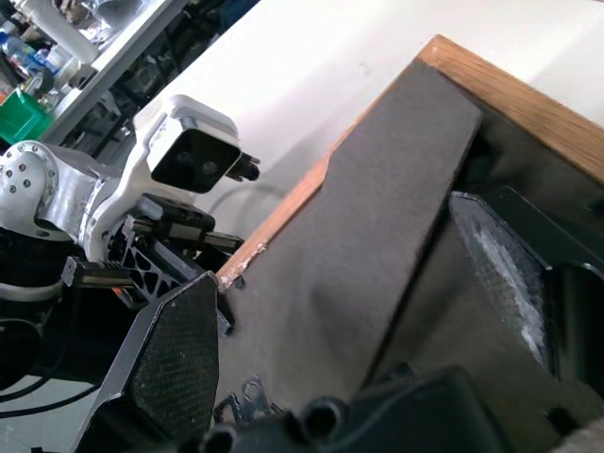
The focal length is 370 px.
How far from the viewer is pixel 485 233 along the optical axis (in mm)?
81

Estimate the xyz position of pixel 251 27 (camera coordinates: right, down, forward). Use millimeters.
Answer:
(-61, -264, 493)

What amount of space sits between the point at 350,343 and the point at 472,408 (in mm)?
85

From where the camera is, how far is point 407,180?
0.400 ft

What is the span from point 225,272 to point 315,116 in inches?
8.47

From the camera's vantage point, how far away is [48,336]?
33.1 cm

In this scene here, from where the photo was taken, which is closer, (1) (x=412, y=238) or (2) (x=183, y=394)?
(2) (x=183, y=394)

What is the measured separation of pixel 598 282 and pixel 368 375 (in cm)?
7.8

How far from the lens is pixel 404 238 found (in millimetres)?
120

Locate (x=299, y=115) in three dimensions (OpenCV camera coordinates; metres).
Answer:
(0.002, -0.102, 0.344)

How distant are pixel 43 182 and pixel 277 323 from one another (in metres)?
0.20

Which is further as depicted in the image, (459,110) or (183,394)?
(459,110)

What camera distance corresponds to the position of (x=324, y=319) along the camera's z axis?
0.13 m

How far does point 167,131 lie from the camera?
186mm

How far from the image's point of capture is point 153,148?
0.627 ft

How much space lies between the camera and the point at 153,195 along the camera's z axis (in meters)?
0.21

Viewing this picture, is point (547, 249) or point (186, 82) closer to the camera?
point (547, 249)

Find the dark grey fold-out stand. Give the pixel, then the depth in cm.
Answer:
(377, 274), 12.3 cm
